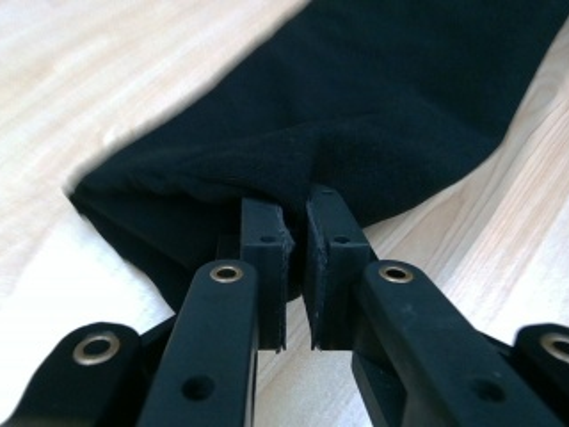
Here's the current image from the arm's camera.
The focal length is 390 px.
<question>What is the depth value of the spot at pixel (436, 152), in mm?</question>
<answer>Around 187 millimetres.</answer>
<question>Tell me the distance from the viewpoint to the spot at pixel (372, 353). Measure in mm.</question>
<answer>Around 79 millimetres.</answer>
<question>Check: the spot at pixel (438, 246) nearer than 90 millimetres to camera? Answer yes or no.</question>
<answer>No.</answer>
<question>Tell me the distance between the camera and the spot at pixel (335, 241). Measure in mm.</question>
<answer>Around 86 millimetres.</answer>
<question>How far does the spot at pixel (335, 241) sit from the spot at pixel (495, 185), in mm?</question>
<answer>Around 145 millimetres.</answer>
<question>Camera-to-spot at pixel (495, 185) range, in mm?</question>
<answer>Around 197 millimetres.</answer>
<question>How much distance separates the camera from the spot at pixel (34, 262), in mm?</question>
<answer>Around 161 millimetres.</answer>
